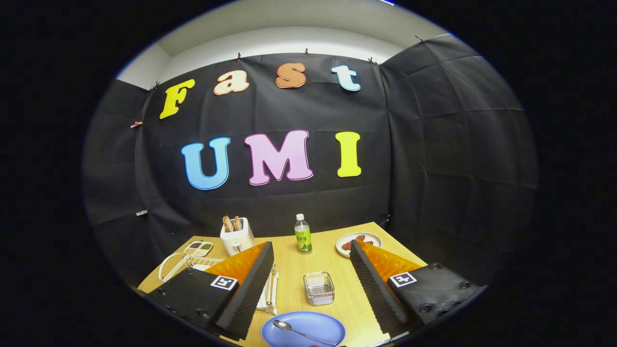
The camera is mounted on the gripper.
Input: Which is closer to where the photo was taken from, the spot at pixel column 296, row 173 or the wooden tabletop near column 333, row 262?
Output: the wooden tabletop near column 333, row 262
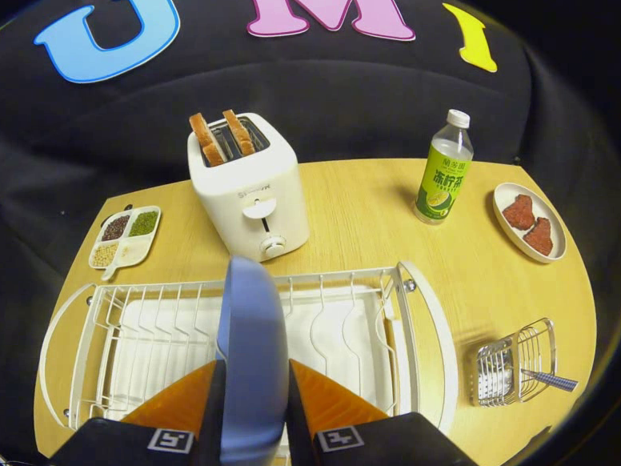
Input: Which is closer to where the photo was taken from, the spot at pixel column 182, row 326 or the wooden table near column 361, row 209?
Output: the spot at pixel column 182, row 326
